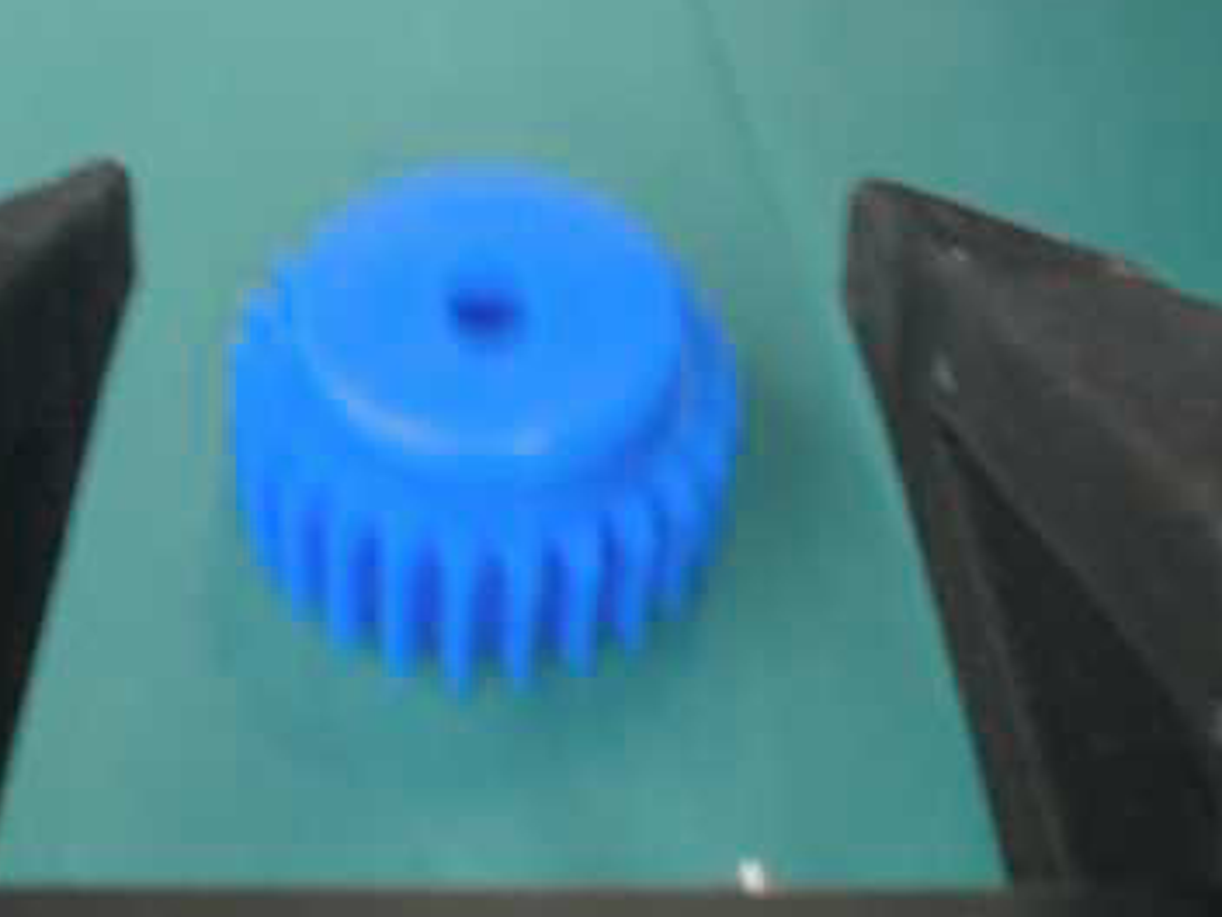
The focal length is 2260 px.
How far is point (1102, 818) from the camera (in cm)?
12.1
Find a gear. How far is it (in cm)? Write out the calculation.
Pixel: (484, 418)
Opposite edges: (227, 427), (741, 427)
Size in the image = 741 − 227 = 514 px
Real size ≈ 7.9 cm
Depth = focal length × real size / size in the image = 2260 × 7.9 / 514 = 34.7 cm
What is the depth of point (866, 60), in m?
0.451
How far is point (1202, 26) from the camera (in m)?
0.462
